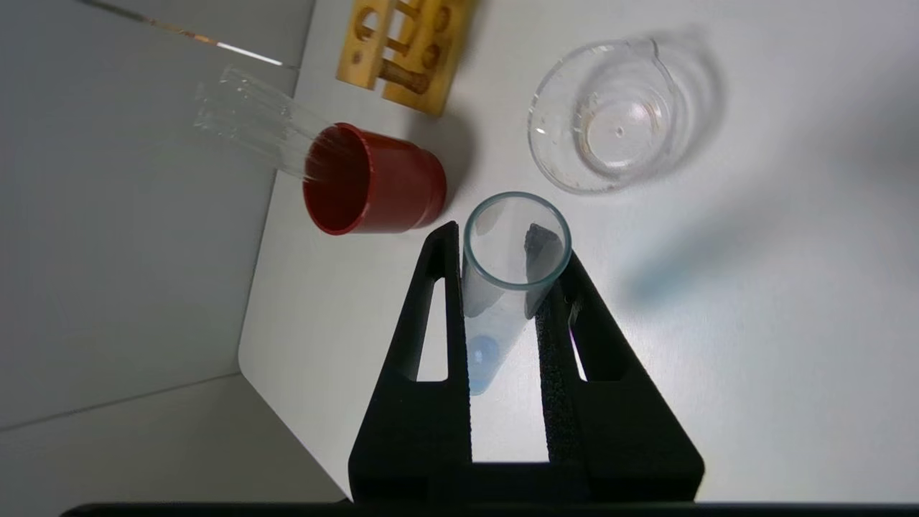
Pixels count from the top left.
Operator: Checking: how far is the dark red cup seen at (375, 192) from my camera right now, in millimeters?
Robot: 320 mm
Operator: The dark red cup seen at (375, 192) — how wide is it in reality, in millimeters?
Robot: 71 mm
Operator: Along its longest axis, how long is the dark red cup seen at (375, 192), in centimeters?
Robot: 10.3 cm
